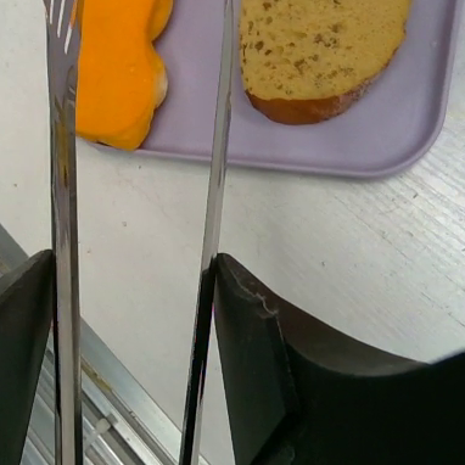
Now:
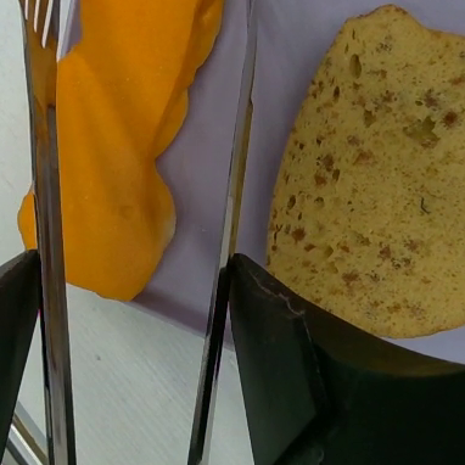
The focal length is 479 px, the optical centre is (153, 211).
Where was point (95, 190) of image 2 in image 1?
[115, 55]
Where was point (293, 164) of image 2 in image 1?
[248, 1]
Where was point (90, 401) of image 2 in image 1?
[120, 267]
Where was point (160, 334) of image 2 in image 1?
[173, 185]
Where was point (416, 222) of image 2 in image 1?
[333, 11]
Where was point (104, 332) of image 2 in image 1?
[128, 200]
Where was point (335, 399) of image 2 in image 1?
on the gripper
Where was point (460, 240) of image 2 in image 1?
[363, 13]
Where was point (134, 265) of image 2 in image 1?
[147, 106]
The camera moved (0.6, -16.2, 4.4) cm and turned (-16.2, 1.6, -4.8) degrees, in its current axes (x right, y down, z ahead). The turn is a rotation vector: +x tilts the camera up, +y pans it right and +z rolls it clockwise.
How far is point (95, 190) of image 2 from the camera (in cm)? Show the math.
In image 1: (115, 55)
Lens distortion: small
Without the rotation = (115, 55) rotated by (16.2, -1.6, 4.8) degrees = (116, -119)
Disparity in y = -119 - 190 = -309 px
Pixels from centre = -119 - 211 = -330 px
Depth = (focal length × move down - pixels from centre × move ahead) / disparity = (479 × (-16.2) - (-330) × 4.4) / (-309) = (-7759.8 - (-1452)) / (-309) = -6307.8 / (-309) = 20.4 cm
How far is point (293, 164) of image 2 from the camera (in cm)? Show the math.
In image 1: (248, 1)
Lens distortion: small
Without the rotation = (248, 1) rotated by (16.2, -1.6, 4.8) degrees = (277, -176)
Disparity in y = -176 - 164 = -340 px
Pixels from centre = -176 - 211 = -387 px
Depth = (focal length × move down - pixels from centre × move ahead) / disparity = (479 × (-16.2) - (-387) × 4.4) / (-340) = (-7759.8 - (-1702.8)) / (-340) = -6057 / (-340) = 17.8 cm
